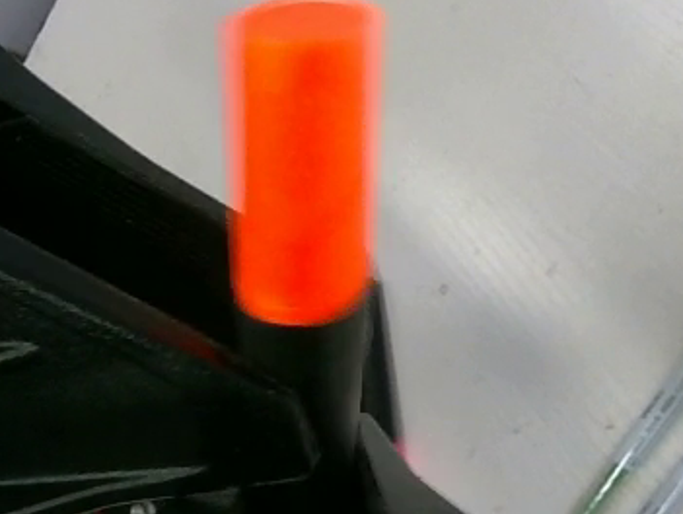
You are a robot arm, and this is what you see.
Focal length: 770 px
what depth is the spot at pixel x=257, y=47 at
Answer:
Approximately 7.1 cm
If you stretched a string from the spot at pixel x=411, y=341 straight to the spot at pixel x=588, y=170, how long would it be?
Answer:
Approximately 9.8 cm
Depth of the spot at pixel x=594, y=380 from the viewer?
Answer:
Approximately 27.6 cm
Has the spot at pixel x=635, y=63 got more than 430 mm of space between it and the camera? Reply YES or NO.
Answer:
NO
